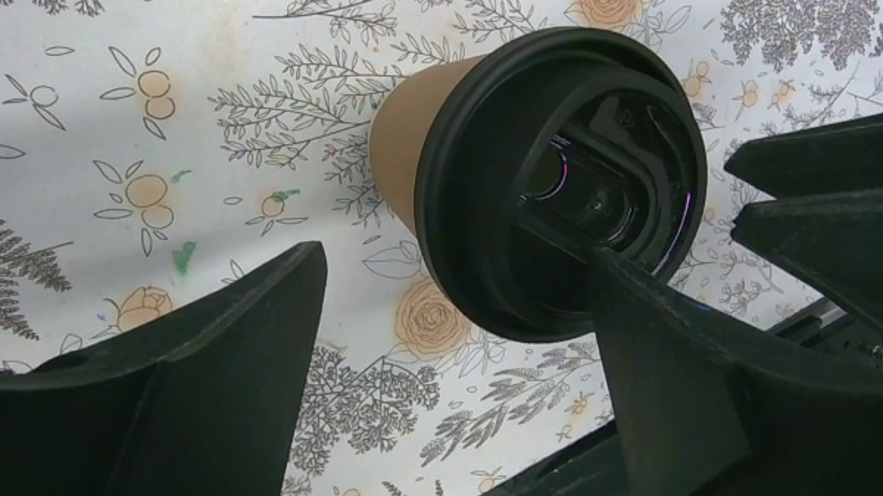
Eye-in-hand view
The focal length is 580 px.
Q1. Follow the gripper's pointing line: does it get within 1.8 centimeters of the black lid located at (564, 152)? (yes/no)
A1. No

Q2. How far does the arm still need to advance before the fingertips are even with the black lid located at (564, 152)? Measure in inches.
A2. 0.8 inches

